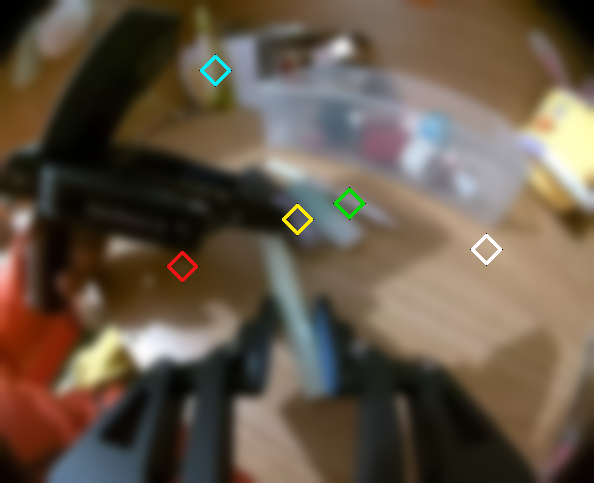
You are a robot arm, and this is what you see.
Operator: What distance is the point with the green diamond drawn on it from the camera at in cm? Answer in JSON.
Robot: {"estimate_cm": 17.0}
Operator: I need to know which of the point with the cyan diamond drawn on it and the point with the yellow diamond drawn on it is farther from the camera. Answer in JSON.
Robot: {"estimate": "point with the cyan diamond drawn on it"}
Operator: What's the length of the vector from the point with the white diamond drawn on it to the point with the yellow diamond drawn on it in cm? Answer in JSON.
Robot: {"estimate_cm": 16.0}
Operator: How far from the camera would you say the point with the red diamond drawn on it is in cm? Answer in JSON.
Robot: {"estimate_cm": 15.7}
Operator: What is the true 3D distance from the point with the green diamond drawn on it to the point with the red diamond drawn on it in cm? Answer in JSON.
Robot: {"estimate_cm": 13.5}
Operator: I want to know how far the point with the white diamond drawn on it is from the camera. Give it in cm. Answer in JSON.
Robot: {"estimate_cm": 14.0}
